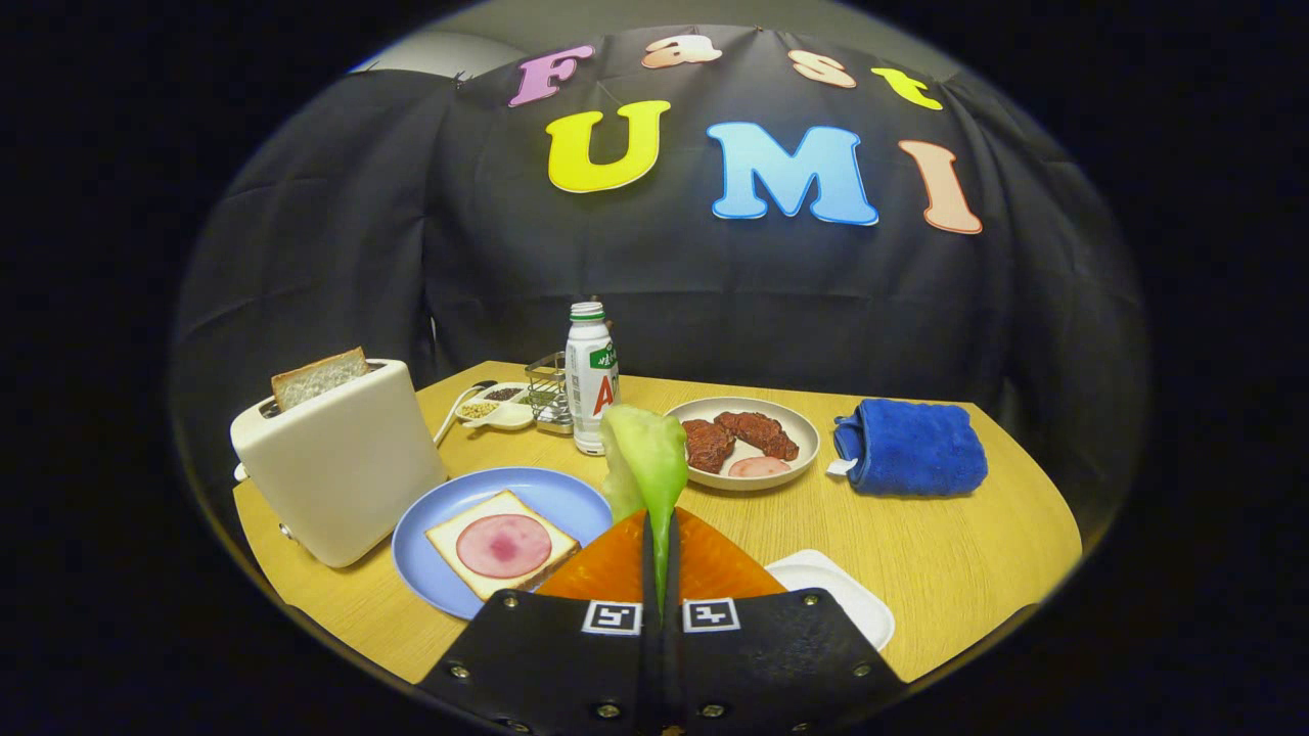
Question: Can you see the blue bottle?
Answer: no

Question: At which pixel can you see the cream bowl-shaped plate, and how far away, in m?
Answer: (809, 434), 0.39 metres

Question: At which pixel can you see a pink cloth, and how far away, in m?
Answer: not found

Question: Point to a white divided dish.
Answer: (496, 403)

